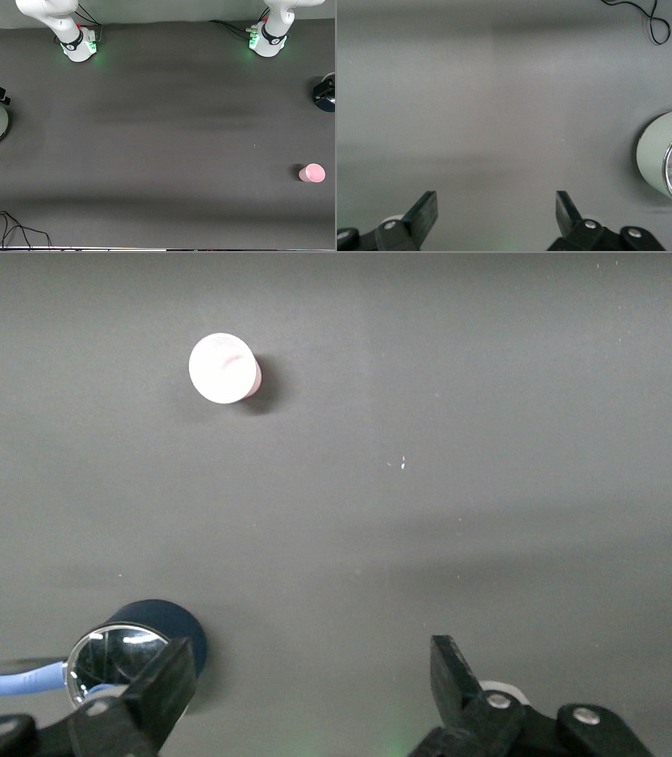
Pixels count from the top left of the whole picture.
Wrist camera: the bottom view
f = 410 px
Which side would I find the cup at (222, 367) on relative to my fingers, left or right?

Left, no doubt.

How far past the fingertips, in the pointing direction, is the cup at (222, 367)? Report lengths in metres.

I'd say 0.336 m.

